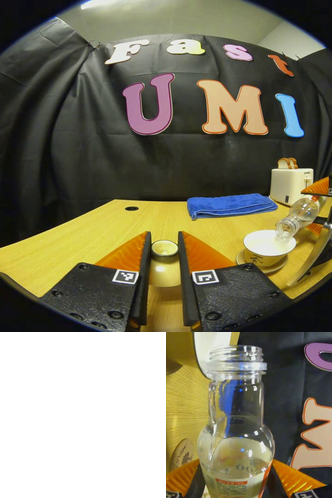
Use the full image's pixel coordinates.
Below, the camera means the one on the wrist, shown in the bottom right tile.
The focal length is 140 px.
Operator: Which of the bottle near (236, 433) and the round coaster near (182, 453) is at the front, depth-wise?
Robot: The bottle is closest.
Operator: What's the depth of pixel (245, 400) in this frame? Roughly is fine.
Robot: It's 8 centimetres away.
Operator: Depth estimate for pixel (290, 369), please. Roughly is fine.
Robot: Roughly 58 centimetres from the viewpoint.
Operator: From this vantage point, how far off is pixel (311, 458)? Roughly is fine.
Robot: Approximately 55 centimetres.
Operator: Can you tell how far pixel (255, 414) is from the camera? Roughly is fine.
Robot: I'd say 9 centimetres.
